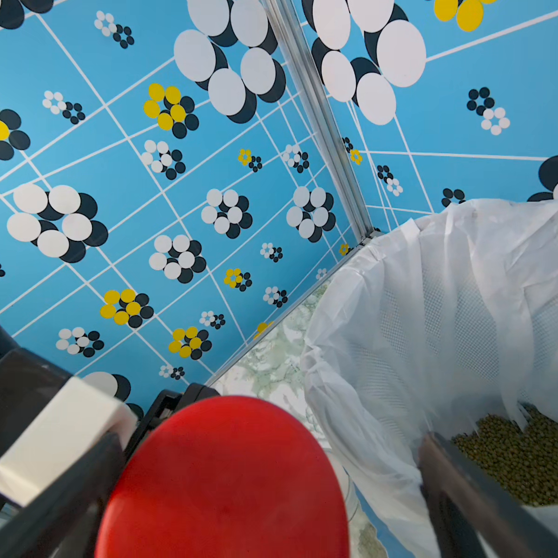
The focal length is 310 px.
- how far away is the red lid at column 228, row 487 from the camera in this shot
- about 3.3 inches
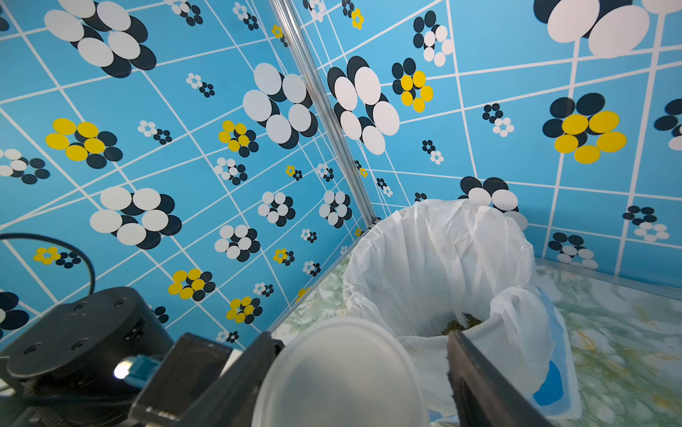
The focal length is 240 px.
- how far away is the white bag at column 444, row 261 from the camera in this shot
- about 17.1 inches
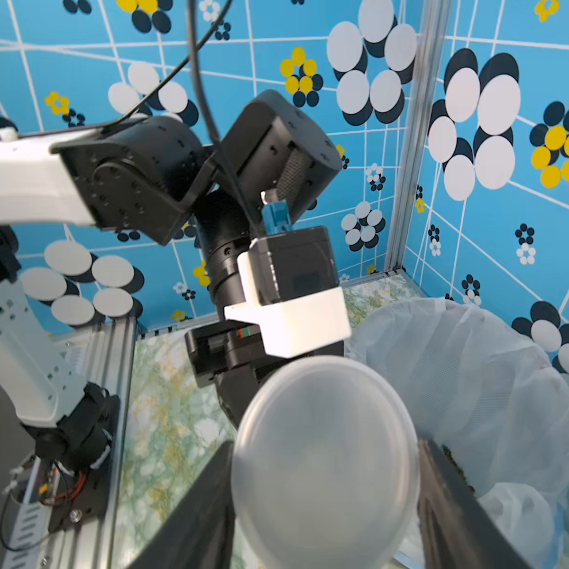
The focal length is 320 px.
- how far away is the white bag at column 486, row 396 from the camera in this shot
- about 16.6 inches
